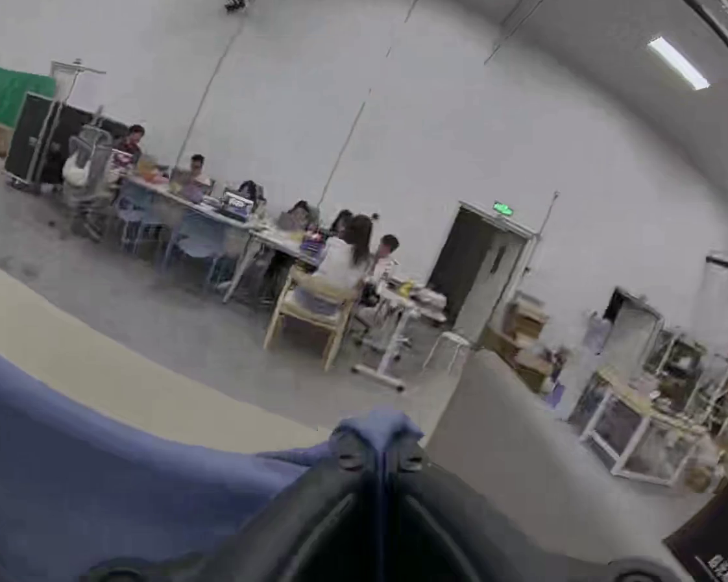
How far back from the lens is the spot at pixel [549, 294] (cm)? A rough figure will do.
625 cm

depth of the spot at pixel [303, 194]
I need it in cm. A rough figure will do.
570 cm

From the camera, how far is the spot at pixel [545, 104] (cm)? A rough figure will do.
549 cm

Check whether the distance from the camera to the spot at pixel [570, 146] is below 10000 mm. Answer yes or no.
yes

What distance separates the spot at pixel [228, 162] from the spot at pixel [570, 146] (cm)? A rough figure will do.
597 cm

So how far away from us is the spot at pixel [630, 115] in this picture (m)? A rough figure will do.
5.51 m

